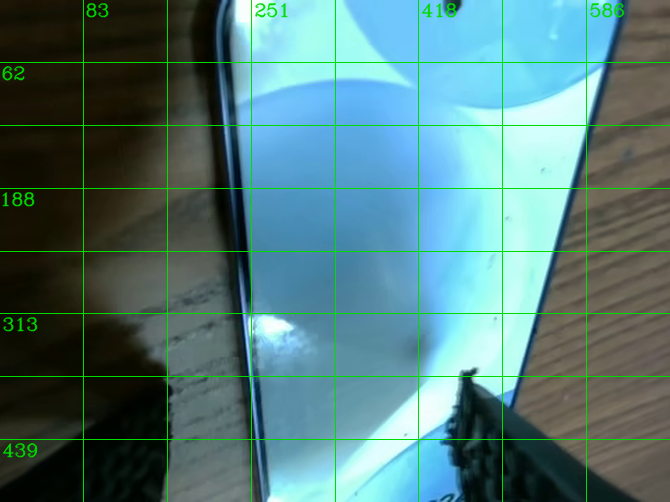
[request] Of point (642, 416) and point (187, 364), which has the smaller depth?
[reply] point (187, 364)
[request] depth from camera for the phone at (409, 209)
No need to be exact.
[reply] around 9 cm
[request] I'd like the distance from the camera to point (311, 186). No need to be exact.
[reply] around 8 cm
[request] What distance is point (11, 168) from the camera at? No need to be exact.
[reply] around 6 cm
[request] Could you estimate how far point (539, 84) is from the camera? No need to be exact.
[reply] around 8 cm
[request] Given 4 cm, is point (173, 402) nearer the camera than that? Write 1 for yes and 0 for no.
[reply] 0
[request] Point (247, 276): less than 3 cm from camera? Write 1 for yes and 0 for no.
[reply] 0
